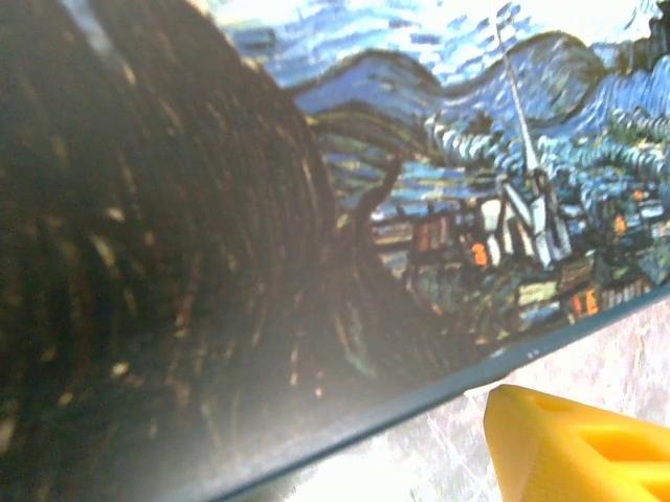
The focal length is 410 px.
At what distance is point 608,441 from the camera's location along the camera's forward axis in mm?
71

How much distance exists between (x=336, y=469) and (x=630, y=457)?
7.2cm

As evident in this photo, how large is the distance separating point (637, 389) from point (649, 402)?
0.013m

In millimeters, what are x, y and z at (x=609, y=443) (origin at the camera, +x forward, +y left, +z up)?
(71, -49, -33)

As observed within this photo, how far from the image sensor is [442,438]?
0.136 metres

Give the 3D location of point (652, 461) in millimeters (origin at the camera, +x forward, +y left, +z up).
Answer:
(63, -50, -32)

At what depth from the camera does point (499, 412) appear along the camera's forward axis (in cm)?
8.7

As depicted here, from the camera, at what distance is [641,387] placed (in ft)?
0.668

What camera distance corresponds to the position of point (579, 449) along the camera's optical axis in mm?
64

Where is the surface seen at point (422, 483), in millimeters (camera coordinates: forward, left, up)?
(129, -29, -73)

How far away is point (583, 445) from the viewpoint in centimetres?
6.5

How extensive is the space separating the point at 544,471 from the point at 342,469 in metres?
0.062

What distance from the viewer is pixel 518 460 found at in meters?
0.079

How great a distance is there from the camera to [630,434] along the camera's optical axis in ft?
0.227

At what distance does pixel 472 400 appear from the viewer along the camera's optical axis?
0.145 metres
